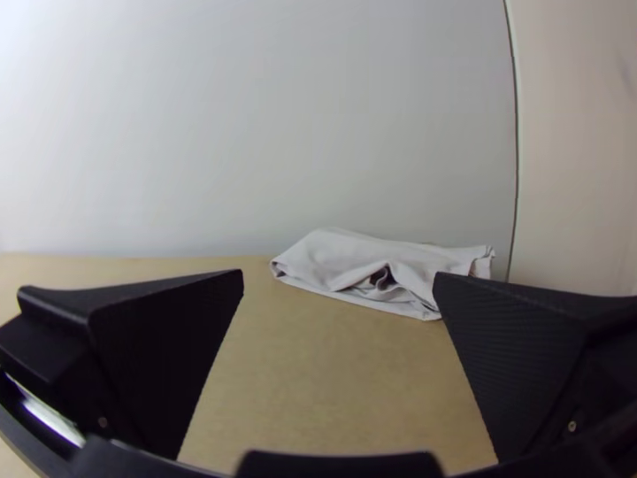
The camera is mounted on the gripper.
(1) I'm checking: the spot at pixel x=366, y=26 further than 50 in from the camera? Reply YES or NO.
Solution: NO
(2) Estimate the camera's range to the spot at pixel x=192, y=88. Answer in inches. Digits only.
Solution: 19.5
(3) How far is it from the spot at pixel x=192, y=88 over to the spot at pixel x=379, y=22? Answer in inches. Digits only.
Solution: 15.6
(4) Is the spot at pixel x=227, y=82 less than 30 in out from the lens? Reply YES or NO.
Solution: YES
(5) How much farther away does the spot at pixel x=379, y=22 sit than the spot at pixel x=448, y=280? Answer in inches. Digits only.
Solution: 15.4
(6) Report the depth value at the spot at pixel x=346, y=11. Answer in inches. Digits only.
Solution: 18.7
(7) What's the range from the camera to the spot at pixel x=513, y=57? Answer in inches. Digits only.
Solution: 20.6
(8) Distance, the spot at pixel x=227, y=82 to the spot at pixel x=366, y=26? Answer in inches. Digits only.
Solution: 11.7
